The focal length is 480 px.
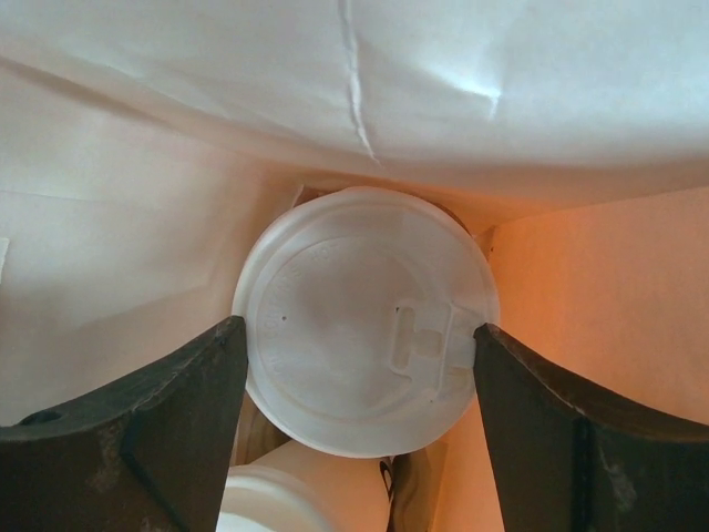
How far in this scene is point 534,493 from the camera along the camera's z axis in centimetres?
9.2

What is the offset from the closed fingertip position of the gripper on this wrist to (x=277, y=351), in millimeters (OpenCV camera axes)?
(-24, 6, -5)

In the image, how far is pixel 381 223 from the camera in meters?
0.144

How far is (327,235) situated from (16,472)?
4.04 inches

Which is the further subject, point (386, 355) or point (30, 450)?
point (386, 355)

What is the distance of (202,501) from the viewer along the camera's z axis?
10.8 centimetres

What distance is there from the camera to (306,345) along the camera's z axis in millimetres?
145

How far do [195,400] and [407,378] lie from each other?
66 mm

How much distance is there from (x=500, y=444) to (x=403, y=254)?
2.36 inches

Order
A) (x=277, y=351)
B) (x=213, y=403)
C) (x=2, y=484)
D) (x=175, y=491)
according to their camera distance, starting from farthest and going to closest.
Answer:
(x=277, y=351), (x=213, y=403), (x=175, y=491), (x=2, y=484)

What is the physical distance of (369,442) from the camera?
146 millimetres

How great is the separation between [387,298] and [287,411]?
46 millimetres

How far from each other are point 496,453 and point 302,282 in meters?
0.072

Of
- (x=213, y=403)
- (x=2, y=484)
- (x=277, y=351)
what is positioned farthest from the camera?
(x=277, y=351)

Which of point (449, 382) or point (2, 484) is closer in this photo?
point (2, 484)

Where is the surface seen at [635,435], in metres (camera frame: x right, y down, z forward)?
(0.036, 0.022, 0.059)

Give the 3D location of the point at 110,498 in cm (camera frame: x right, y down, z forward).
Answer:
(-3.5, 3.4, 6.9)

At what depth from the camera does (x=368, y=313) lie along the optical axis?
14.6cm

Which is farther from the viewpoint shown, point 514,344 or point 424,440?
point 424,440

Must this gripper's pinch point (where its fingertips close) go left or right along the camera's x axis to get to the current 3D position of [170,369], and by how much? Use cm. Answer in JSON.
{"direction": "left", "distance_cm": 4.0}

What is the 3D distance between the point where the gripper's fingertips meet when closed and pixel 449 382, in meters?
0.032

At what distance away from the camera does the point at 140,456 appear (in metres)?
0.078

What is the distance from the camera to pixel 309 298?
146mm

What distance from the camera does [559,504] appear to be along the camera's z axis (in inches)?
3.15

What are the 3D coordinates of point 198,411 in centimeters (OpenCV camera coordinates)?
(-3.4, 3.2, 10.5)

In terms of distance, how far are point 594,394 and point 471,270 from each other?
2.52 inches
